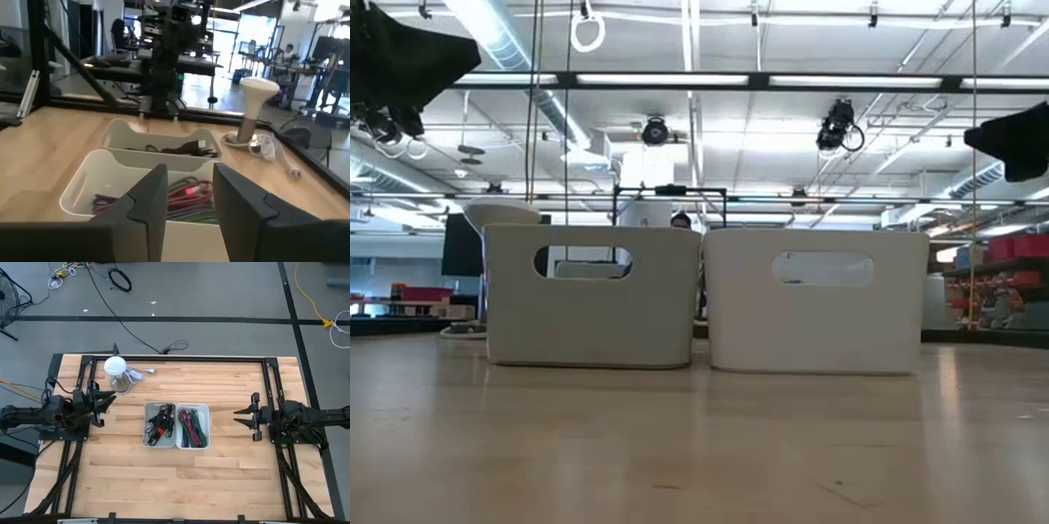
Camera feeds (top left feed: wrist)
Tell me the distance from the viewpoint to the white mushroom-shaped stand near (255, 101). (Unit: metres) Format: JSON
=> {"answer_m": 0.58}
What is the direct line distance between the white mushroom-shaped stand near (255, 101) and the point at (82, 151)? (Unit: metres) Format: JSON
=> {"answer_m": 0.41}
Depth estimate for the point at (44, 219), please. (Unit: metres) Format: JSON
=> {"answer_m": 0.30}
